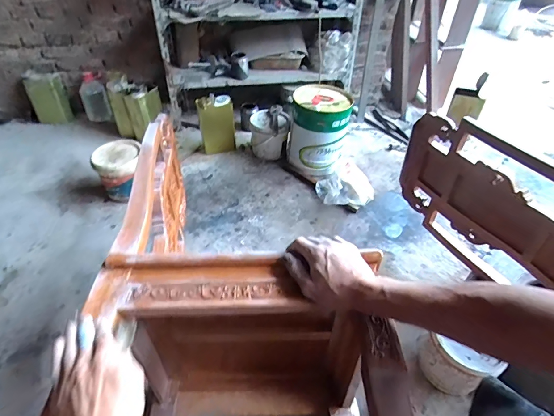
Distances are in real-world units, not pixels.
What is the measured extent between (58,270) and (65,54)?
1.182m

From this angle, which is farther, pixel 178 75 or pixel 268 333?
pixel 178 75

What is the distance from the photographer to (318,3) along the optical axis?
5.357ft

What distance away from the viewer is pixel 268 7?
63.75 inches

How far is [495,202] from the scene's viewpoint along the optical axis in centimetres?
97.3

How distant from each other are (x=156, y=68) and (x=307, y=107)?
96.8 cm

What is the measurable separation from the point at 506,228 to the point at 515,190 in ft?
0.366

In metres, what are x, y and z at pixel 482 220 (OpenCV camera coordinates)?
(0.590, 0.037, 1.013)

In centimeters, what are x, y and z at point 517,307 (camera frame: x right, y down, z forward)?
(22.7, 9.5, 33.4)

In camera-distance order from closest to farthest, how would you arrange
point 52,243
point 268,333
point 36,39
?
point 268,333, point 52,243, point 36,39

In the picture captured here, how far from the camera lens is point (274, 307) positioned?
483mm

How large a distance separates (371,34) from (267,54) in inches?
21.40

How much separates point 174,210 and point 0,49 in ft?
4.959

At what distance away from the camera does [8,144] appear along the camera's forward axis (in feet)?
5.701

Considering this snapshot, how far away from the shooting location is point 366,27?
1.765 meters

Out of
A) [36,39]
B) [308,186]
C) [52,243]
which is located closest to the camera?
[52,243]

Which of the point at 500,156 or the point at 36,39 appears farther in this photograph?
the point at 36,39

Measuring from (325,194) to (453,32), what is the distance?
127.2cm

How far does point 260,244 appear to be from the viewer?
4.395 feet

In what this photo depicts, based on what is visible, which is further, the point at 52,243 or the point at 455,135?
the point at 52,243

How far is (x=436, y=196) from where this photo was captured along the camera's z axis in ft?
3.796

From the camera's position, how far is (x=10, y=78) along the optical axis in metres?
1.814

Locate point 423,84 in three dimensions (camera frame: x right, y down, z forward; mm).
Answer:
(859, -725, 2073)
